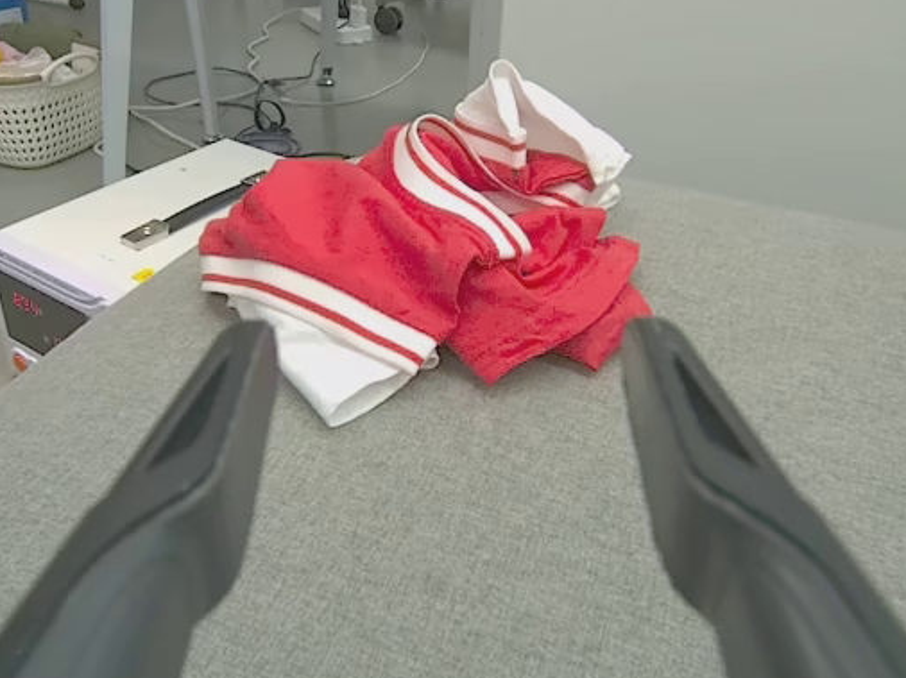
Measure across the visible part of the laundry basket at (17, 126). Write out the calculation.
Physical size ≈ 13.3 cm
Edges: (6, 81), (28, 168)
Size in pixels = √((28 - 6)² + (168 - 81)²) = 90 px
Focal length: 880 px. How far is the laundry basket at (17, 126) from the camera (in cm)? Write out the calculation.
Depth = focal length · physical size / size in pixels = 880 · 13.3 / 90 = 130.0 cm
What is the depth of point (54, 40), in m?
1.45
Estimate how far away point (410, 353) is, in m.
0.33
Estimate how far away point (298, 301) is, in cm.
34.2
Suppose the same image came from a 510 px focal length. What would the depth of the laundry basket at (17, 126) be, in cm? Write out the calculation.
Depth = focal length · physical size / size in pixels = 510 · 13.3 / 90 = 75.4 cm
